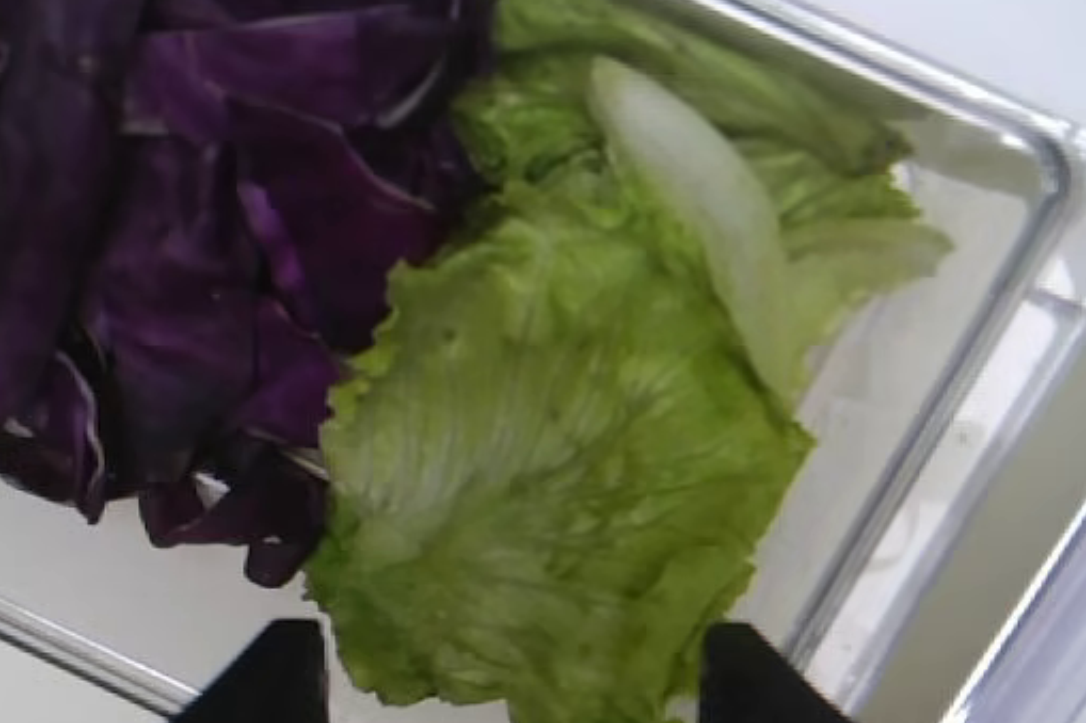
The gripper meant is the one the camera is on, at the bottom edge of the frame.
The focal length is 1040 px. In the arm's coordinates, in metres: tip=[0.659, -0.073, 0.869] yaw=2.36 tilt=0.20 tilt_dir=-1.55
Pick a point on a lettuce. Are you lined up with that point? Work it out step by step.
Lettuce: pixel (553, 451)
Spot straight below the gripper: (564, 526)
Gap right in the picture ≈ -0.002 m
Gap up in the picture ≈ 0.012 m
Picture right, in the arm's axes = (cos(yaw), sin(yaw)) = (cos(2.36), sin(2.36)) = (-0.710, 0.704)
Picture up, in the arm's axes = (-sin(yaw), cos(yaw)) = (-0.704, -0.710)
Move = gap right × picture right + gap up × picture up = -0.002 × (-0.710, 0.704) + 0.012 × (-0.704, -0.710) = (-0.007, -0.010) m
New position = tip + move = (0.659, -0.073) + (-0.007, -0.010) = (0.652, -0.083) m
Length of the move = √((-0.007)² + (-0.010)²) = 0.012 m
Lined up (within 0.02 m)? 0.012 < 0.02, so yes
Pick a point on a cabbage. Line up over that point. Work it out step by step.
Cabbage: pixel (107, 216)
Spot straight below the gripper: (564, 526)
Gap right in the picture ≈ -0.079 m
Gap up in the picture ≈ 0.050 m
Picture right, in the arm's axes = (cos(yaw), sin(yaw)) = (cos(2.36), sin(2.36)) = (-0.710, 0.704)
Picture up, in the arm's axes = (-sin(yaw), cos(yaw)) = (-0.704, -0.710)
Move = gap right × picture right + gap up × picture up = -0.079 × (-0.710, 0.704) + 0.050 × (-0.704, -0.710) = (0.021, -0.091) m
New position = tip + move = (0.659, -0.073) + (0.021, -0.091) = (0.680, -0.164) m
Length of the move = √(0.021² + (-0.091)²) = 0.093 m
Lined up before the move (within 0.02 m)? 0.093 ≥ 0.02, so no
